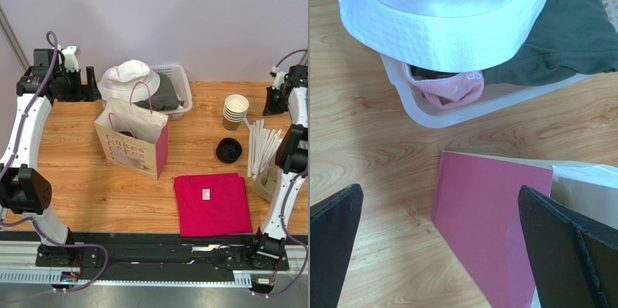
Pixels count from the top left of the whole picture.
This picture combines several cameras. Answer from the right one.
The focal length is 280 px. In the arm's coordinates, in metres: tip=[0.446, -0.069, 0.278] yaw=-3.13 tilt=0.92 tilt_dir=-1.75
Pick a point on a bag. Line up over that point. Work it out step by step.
Bag: at (485, 225)
Where the gripper would land: (398, 173)
Gap right in the picture ≈ 0.059 m
Gap up in the picture ≈ -0.037 m
Picture right, in the arm's axes = (cos(yaw), sin(yaw)) = (cos(-3.13), sin(-3.13)) = (-1.000, -0.012)
Picture up, in the arm's axes = (-sin(yaw), cos(yaw)) = (0.012, -1.000)
Move = gap right × picture right + gap up × picture up = 0.059 × (-1.000, -0.012) + (-0.037) × (0.012, -1.000) = (-0.059, 0.036) m
New position = tip + move = (0.446, -0.069) + (-0.059, 0.036) = (0.387, -0.033) m
Distance to move = √((-0.059)² + 0.036²) = 0.069 m
Lined up before moving (within 0.02 m)? 0.069 ≥ 0.02, so no
